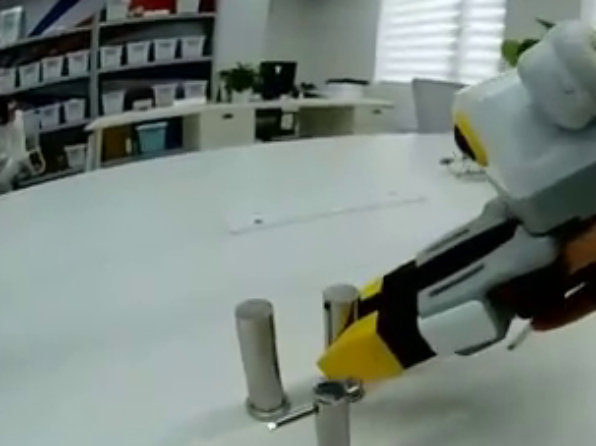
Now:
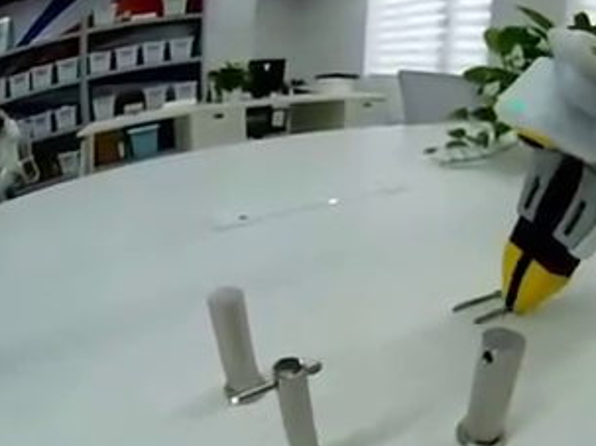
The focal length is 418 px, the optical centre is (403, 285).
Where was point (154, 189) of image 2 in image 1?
[165, 188]
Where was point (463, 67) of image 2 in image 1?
[475, 78]
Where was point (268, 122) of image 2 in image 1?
[277, 125]
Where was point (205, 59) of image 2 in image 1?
[216, 59]
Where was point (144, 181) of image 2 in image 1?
[152, 180]
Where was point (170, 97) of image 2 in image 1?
[179, 95]
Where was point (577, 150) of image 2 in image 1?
moved
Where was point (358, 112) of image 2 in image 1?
[368, 119]
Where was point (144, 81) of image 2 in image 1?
[154, 78]
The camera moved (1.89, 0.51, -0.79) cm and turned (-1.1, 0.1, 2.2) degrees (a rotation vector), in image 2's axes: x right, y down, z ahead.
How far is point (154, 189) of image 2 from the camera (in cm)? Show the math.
In image 1: (165, 188)
Lens distortion: too large to triangulate
Depth by eye ~ 61.4 cm
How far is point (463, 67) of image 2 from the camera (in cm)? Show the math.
In image 1: (475, 78)
Lens distortion: too large to triangulate
Depth by eye ~ 301.7 cm
